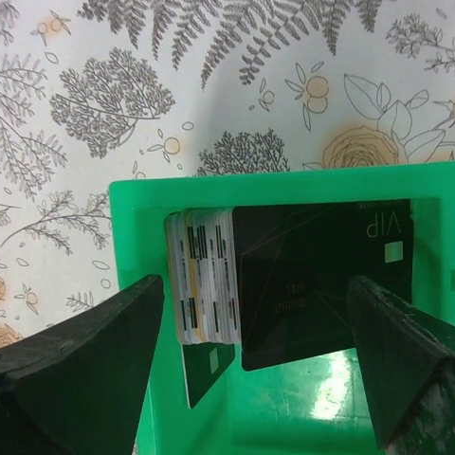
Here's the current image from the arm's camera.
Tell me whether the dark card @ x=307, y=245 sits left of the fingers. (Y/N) N.
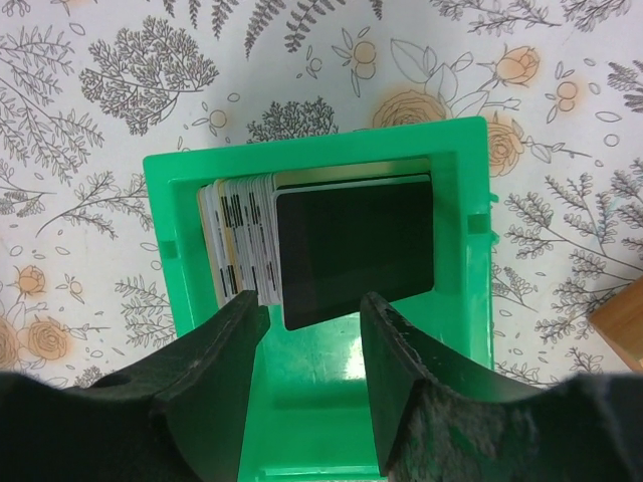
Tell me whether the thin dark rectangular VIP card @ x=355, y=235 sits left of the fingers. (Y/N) N.
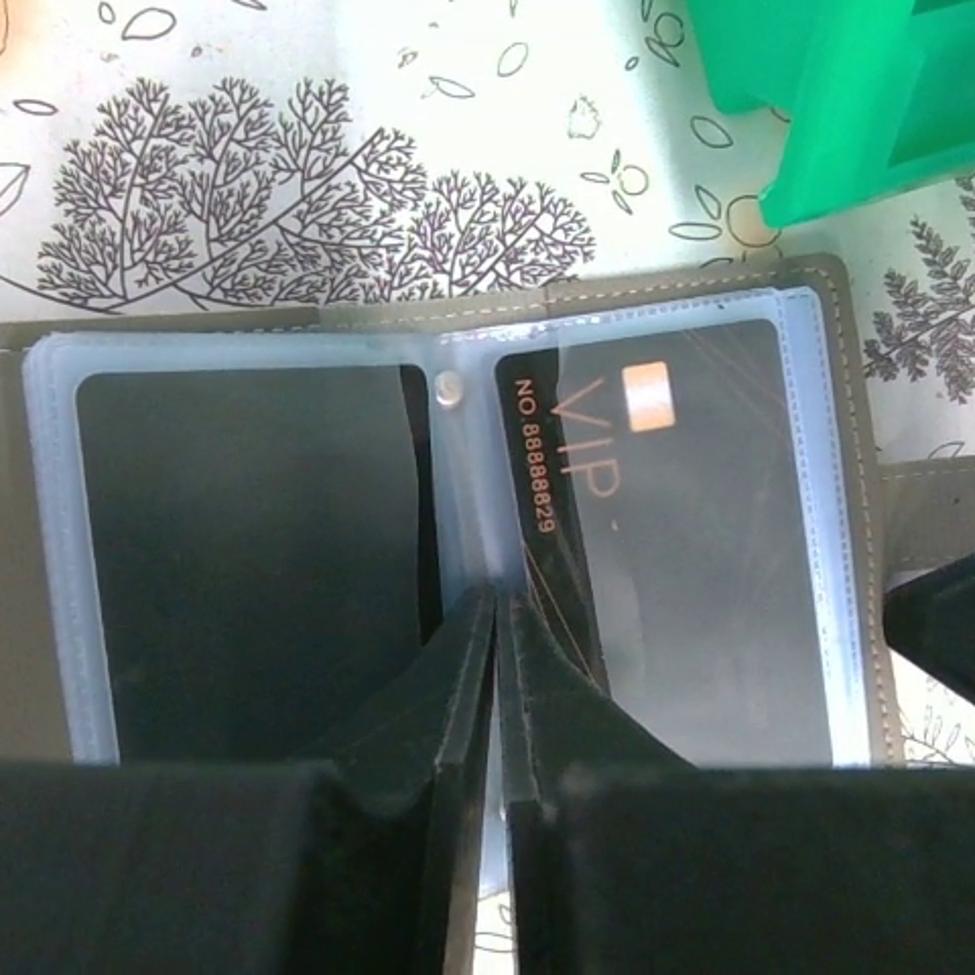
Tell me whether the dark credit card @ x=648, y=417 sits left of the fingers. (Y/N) N.
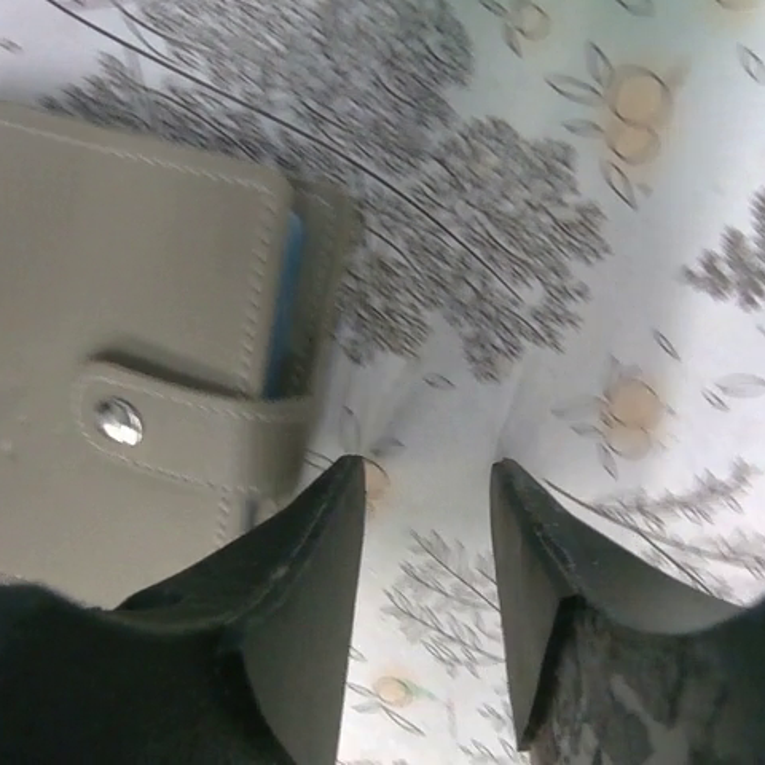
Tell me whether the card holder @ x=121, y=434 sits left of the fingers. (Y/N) Y.
